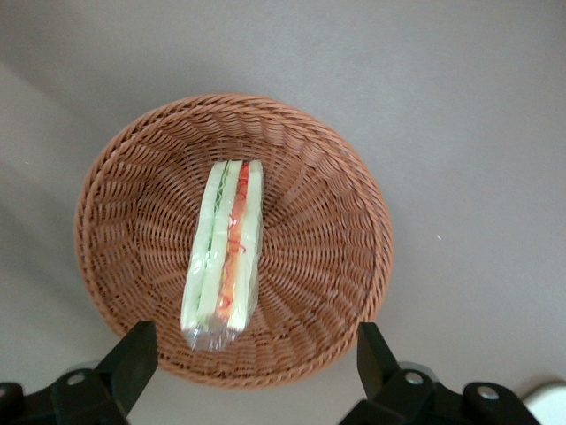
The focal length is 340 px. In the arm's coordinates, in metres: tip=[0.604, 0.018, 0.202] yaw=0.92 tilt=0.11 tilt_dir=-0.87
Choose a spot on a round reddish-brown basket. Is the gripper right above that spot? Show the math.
Round reddish-brown basket: at (327, 254)
Spot straight below the gripper: (276, 217)
Error right in the image ≈ 0.052 m
Error up in the image ≈ -0.041 m
Image right, in the arm's axes = (cos(yaw), sin(yaw)) = (cos(0.92), sin(0.92)) = (0.606, 0.796)
Image up, in the arm's axes = (-sin(yaw), cos(yaw)) = (-0.796, 0.606)
Move = error right × image right + error up × image up = 0.052 × (0.606, 0.796) + (-0.041) × (-0.796, 0.606) = (0.064, 0.017) m
Target = tip + move = (0.604, 0.018) + (0.064, 0.017) = (0.668, 0.035) m
Length of the move = √(0.064² + 0.017²) = 0.066 m
Lined up (within 0.02 m)? 0.066 ≥ 0.02, so no
